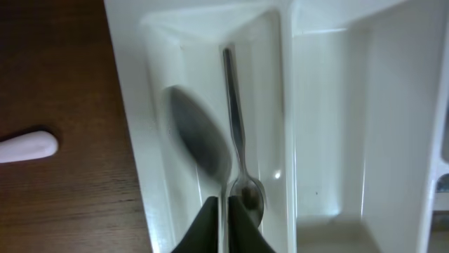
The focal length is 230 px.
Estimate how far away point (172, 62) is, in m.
0.16
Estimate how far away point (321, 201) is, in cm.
19.1
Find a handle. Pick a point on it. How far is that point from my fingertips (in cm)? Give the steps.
Where the fingertips would meet: pixel (223, 207), depth: about 9.5 cm
Handle: pixel (33, 146), depth: about 19.4 cm
Forward = object depth - fingertip depth = 19.4 - 9.5 = 9.9 cm
Right of the fingertips: about -16.4 cm
Down from the fingertips: about -1.7 cm
Straight-line distance = sqrt(forward^2 + right^2 + down^2) = sqrt(9.9^2 + (-16.4)^2 + (-1.7)^2) = 19.2 cm
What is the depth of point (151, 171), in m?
0.14
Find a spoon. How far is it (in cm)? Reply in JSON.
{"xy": [245, 189], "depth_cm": 18.5}
